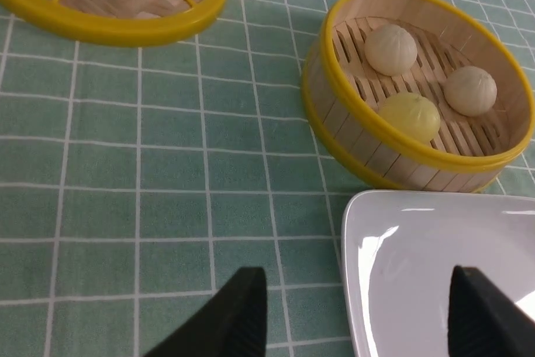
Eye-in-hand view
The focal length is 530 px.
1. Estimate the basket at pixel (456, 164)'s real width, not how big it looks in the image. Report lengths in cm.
20.0 cm
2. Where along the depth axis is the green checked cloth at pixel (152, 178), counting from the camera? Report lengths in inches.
15.5 in
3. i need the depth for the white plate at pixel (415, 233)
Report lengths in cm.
44.7 cm
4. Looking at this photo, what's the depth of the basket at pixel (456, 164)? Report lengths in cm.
43.3 cm
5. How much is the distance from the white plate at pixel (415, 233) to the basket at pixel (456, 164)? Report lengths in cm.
6.8 cm
